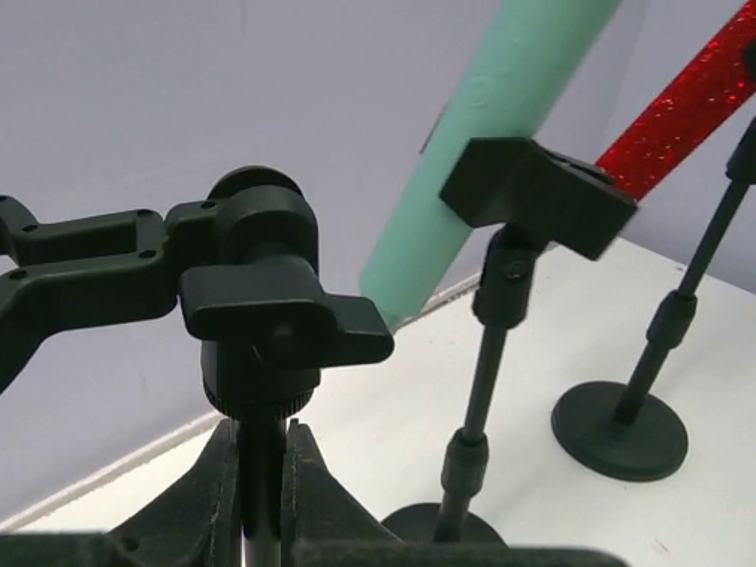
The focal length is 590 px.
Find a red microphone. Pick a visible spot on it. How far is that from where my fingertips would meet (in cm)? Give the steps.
Where the fingertips would meet: pixel (268, 439), depth ≈ 14.9 cm
Red microphone: pixel (716, 82), depth ≈ 32.3 cm
Ahead = object depth - fingertip depth = 32.3 - 14.9 = 17.4 cm
Right of the fingertips ≈ 24.3 cm
Down from the fingertips ≈ -17.7 cm
Total distance = sqrt(ahead^2 + right^2 + down^2) = sqrt(17.4^2 + 24.3^2 + (-17.7)^2) = 34.7 cm
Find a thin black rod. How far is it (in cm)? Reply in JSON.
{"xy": [262, 440], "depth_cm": 11.5}
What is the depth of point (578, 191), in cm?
21.9
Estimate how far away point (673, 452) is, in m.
0.486
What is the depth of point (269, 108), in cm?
43.8
